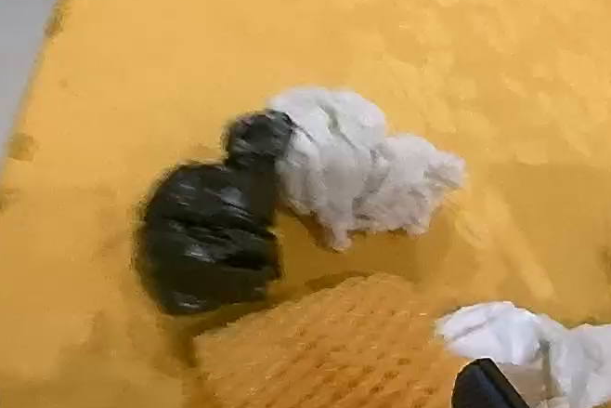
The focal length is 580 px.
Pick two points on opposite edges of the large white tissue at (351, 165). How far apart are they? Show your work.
Real size ≈ 5.1 cm
Endpoints: (315, 223), (384, 113)
Size in pixels = √((384 - 315)² + (223 - 113)²) = 130 px
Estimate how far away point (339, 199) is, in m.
0.21
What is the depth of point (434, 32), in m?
0.36
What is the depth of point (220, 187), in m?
0.20
